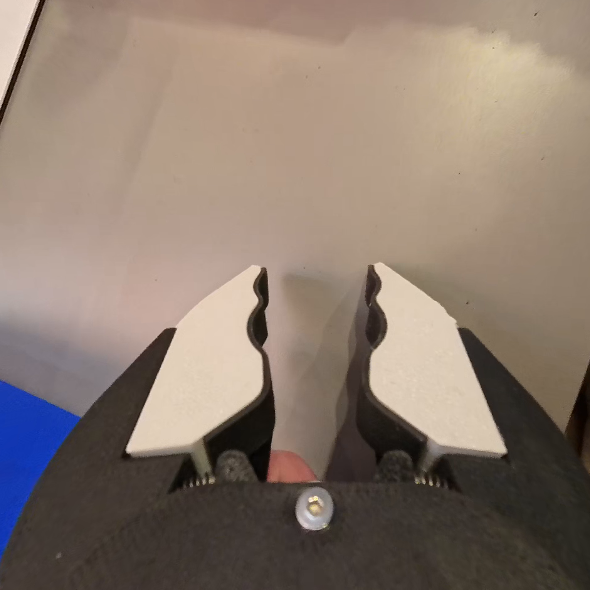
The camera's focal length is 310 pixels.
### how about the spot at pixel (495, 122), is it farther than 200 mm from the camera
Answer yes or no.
No

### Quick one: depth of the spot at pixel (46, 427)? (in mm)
The depth is 165 mm.

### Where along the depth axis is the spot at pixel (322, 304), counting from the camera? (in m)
0.150 m or so.

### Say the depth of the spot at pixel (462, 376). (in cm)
Roughly 7.3 cm.

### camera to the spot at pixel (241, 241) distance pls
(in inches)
Looks like 6.5 in.

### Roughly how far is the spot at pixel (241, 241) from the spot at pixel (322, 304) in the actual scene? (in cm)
That's roughly 5.6 cm.

